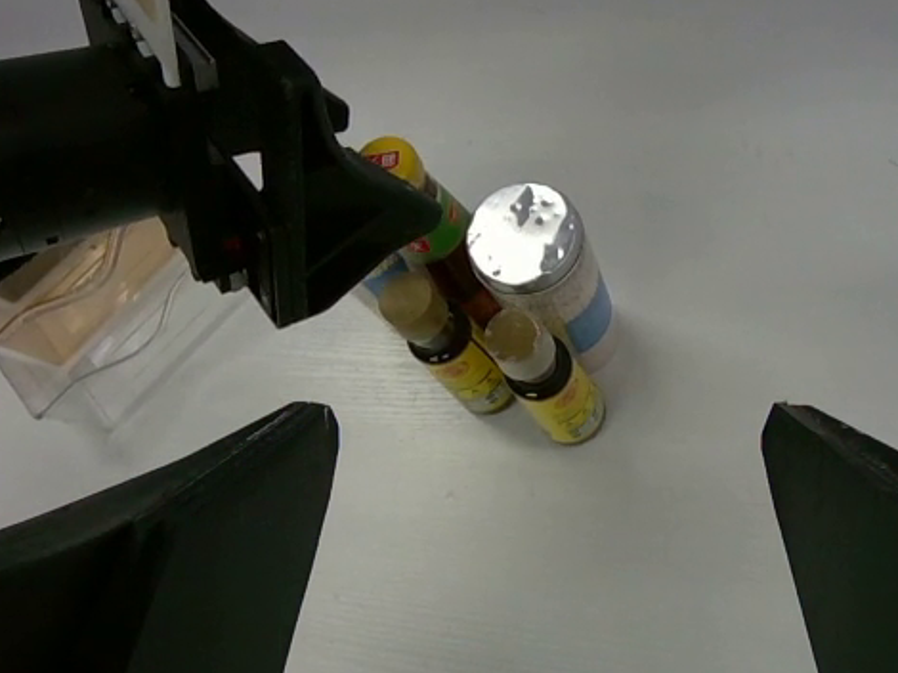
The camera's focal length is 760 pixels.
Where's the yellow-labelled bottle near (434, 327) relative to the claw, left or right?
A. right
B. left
B. left
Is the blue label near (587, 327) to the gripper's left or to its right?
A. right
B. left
A. right
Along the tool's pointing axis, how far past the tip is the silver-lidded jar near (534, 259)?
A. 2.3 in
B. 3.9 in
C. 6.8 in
C. 6.8 in
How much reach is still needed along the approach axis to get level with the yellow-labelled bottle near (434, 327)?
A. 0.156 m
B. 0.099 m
A. 0.156 m
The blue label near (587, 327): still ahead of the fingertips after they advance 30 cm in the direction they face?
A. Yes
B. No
B. No
